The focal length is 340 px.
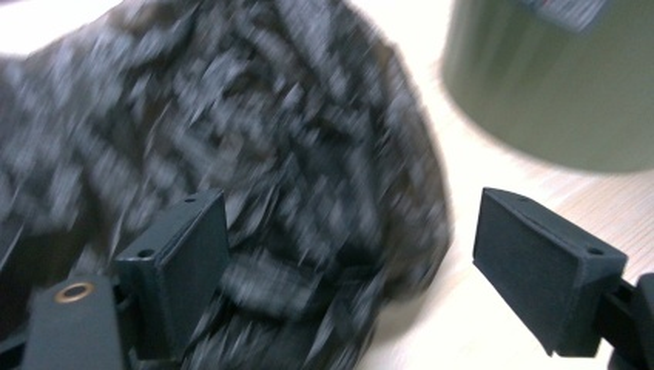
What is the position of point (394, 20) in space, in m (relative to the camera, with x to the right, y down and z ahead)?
(0.059, -0.144, 0.291)

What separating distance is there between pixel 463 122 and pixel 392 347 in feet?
0.49

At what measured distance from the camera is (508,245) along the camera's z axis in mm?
80

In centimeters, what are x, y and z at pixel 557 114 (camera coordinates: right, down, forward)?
(12.4, -3.8, 17.8)

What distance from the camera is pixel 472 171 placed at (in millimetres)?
198

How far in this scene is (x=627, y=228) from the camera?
0.18 meters

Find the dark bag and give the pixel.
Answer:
(233, 154)

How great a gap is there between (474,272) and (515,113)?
3.79 inches

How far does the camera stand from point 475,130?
218 millimetres

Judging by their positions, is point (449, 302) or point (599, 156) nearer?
point (449, 302)

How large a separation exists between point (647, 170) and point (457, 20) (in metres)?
0.14

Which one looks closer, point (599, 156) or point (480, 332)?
point (480, 332)

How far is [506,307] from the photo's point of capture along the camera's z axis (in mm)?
154

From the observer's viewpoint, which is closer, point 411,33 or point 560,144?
point 560,144

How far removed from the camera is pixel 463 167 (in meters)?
0.20

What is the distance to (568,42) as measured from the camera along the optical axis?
152 mm

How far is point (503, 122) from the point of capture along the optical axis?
20.1 cm

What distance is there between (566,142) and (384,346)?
0.15m
